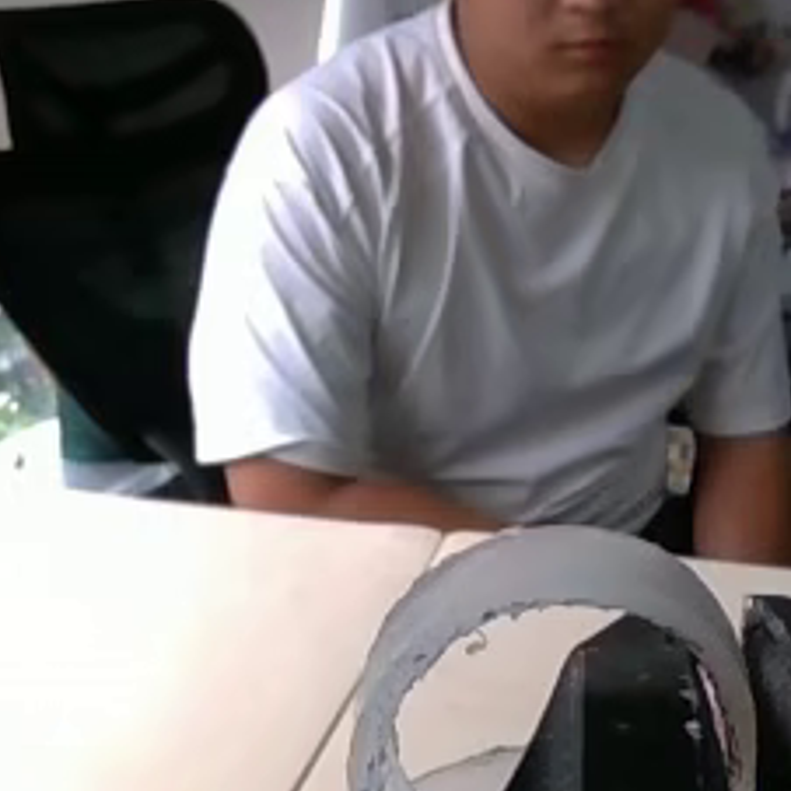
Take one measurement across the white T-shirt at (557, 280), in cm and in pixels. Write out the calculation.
Real span ≈ 44.7 cm
Edge pixels: (214, 215), (778, 322)
Apparent span = √((778 − 214)² + (322 − 215)²) = 574 px
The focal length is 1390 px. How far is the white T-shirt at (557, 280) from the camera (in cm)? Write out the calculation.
Depth = focal length × real span ÷ apparent span = 1390 × 44.7 ÷ 574 = 108.2 cm
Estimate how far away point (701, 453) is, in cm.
118.0
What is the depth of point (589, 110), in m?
0.974
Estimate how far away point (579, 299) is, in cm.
103.3
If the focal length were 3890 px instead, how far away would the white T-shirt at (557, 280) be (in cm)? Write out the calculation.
Depth = focal length × real span ÷ apparent span = 3890 × 44.7 ÷ 574 = 302.9 cm
